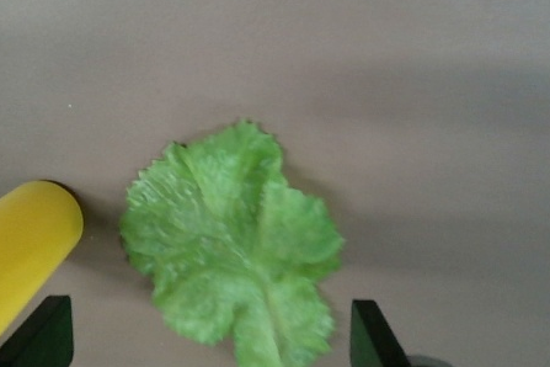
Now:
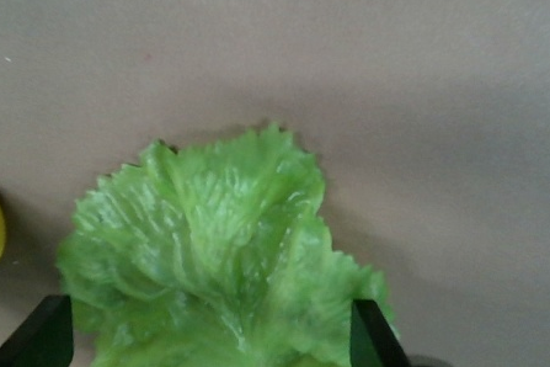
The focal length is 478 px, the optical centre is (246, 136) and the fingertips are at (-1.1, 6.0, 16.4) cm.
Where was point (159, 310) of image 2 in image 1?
[190, 251]
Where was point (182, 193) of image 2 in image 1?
[194, 171]
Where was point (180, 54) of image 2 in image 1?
[179, 85]
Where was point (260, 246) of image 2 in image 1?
[247, 198]
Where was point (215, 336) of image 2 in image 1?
[229, 261]
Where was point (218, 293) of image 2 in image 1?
[225, 232]
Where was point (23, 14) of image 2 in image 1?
[76, 75]
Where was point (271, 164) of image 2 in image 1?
[245, 144]
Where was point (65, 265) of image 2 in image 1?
[126, 231]
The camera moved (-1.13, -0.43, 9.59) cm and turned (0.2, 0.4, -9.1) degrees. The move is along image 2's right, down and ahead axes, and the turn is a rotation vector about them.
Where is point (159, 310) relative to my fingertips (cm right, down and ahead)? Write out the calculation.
Match in image 1: (190, 251)
Lens distortion: small
Corrected for the turn = (190, 251) rotated by (-0.2, -0.4, 9.1) degrees = (169, 242)
Shift in y = 242 - 310 = -68 px
Pixels from centre = 242 - 136 = 106 px
Depth = (focal length * move down - pixels from centre * move ahead) / shift = (478 * (-0.43) - 106 * 9.59) / (-68) = (-205.54 - 1016.54) / (-68) = -1222.08 / (-68) = 18.0 cm
Right of the camera = (x - centre x) * depth / focal length = (159 - 246) * 18.0 / 478 = -3.3 cm
Down from the camera = (y - centre y) * depth / focal length = (310 - 136) * 18.0 / 478 = 6.6 cm
Offset = (right, down, depth) - fingertips = (-3.3, 6.6, 18.0) - (-1.1, 6.0, 16.4) = (-2.2, 0.6, 1.6) cm
Is that point where the fingertips would close? no
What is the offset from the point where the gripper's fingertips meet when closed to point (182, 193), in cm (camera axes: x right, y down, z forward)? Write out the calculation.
Match in image 1: (194, 171)
Lens distortion: small
Corrected for the turn = (194, 171) rotated by (-0.2, -0.4, 9.1) degrees = (186, 164)
Shift in y = 164 - 193 = -29 px
Pixels from centre = 164 - 136 = 28 px
Depth = (focal length * move down - pixels from centre * move ahead) / shift = (478 * (-0.43) - 28 * 9.59) / (-29) = (-205.54 - 268.52) / (-29) = -474.06 / (-29) = 16.3 cm
Right of the camera = (x - centre x) * depth / focal length = (182 - 246) * 16.3 / 478 = -2.2 cm
Down from the camera = (y - centre y) * depth / focal length = (193 - 136) * 16.3 / 478 = 1.9 cm
Offset = (right, down, depth) - fingertips = (-2.2, 1.9, 16.3) - (-1.1, 6.0, 16.4) = (-1.1, -4.1, -0.1) cm
Is that point where the fingertips would close? no
